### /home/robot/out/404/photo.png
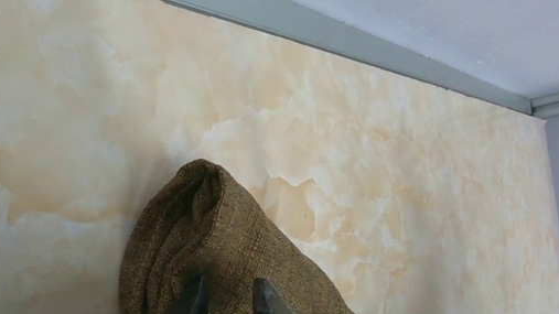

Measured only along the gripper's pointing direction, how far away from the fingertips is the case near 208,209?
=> around 1.8 cm
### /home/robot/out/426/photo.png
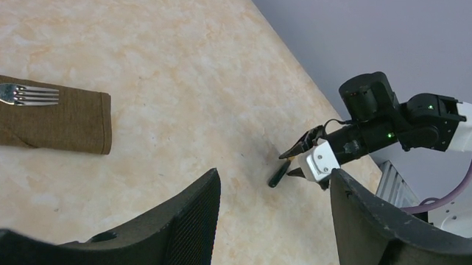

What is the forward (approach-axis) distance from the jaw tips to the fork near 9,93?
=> around 17.3 cm
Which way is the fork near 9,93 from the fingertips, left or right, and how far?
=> 28.9 cm left
